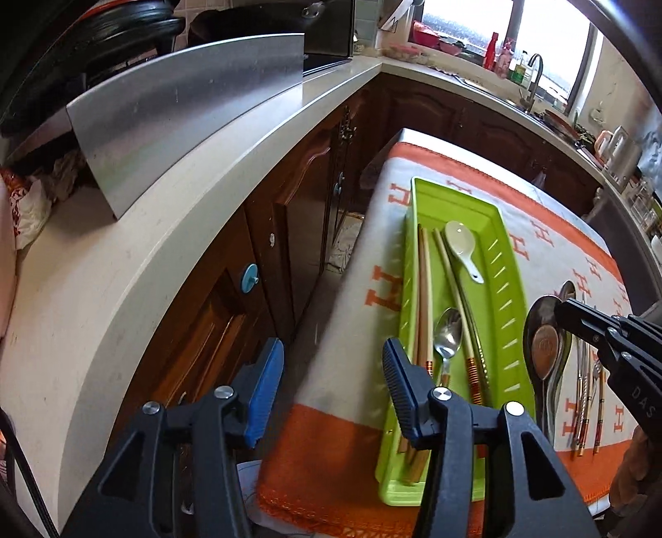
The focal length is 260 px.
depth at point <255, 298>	34.8 cm.
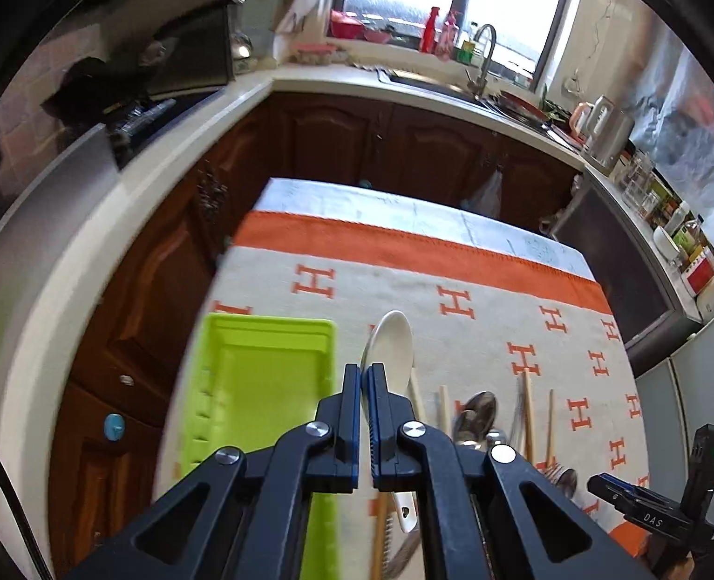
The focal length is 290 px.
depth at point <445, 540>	3.8 cm.
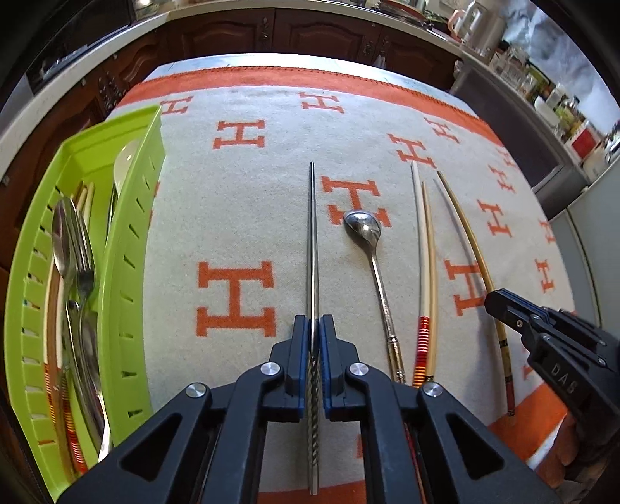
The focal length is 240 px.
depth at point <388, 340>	13.4 cm.
